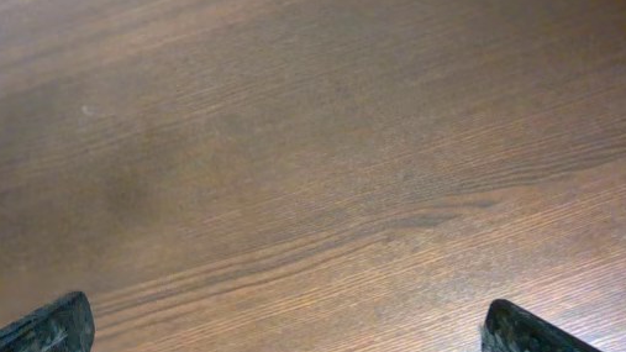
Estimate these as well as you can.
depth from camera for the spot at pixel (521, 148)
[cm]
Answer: Approximately 38.0 cm.
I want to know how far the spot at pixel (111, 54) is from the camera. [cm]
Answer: That's 42.0 cm.
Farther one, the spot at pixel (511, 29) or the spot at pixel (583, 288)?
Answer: I think the spot at pixel (511, 29).
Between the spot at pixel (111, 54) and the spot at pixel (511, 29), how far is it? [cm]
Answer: roughly 42.3 cm
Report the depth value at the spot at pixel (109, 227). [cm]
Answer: 35.7 cm.
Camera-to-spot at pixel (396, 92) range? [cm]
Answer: It's roughly 40.0 cm from the lens.
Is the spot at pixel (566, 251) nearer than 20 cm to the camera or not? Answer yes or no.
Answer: No.
